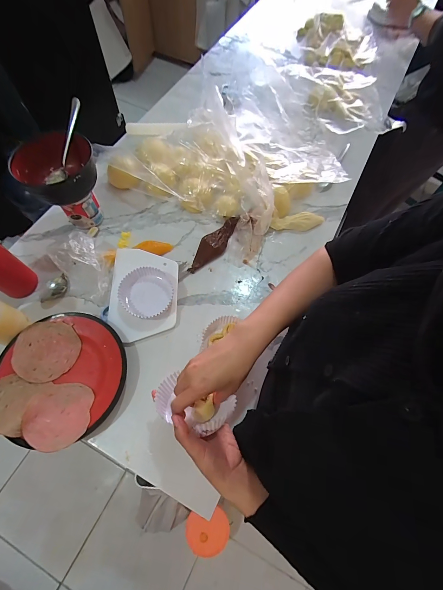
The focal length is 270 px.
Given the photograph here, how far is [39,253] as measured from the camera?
560mm

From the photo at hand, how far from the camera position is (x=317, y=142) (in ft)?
2.41

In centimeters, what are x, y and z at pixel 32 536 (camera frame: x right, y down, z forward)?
(-73.6, 94.2, 98.0)

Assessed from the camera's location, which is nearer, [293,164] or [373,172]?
[293,164]

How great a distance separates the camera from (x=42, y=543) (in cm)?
97.7

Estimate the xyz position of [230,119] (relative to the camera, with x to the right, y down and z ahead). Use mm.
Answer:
(16, -337, 524)

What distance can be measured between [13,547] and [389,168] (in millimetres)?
2072

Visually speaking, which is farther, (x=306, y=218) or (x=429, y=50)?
(x=429, y=50)

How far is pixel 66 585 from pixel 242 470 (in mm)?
1203

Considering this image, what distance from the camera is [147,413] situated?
0.43 metres

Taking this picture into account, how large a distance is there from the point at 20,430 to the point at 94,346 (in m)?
0.16

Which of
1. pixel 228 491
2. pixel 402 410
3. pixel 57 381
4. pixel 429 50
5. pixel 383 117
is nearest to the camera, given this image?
pixel 402 410

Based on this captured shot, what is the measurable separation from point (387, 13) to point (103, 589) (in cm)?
231.8

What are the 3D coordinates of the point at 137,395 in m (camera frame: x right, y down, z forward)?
(-0.144, 0.173, 0.446)

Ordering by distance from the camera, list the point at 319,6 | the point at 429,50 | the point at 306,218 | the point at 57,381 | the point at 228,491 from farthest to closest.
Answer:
the point at 319,6 > the point at 429,50 > the point at 306,218 > the point at 57,381 > the point at 228,491

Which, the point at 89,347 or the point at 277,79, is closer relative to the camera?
the point at 89,347

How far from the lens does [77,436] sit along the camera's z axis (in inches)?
15.48

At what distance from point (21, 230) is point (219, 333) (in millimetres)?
1306

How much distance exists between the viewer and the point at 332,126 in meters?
0.66

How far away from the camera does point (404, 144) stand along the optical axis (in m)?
1.00

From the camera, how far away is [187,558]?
99.2 centimetres

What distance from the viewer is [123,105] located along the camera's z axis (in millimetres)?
2067

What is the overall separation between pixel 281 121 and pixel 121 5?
7.401 feet
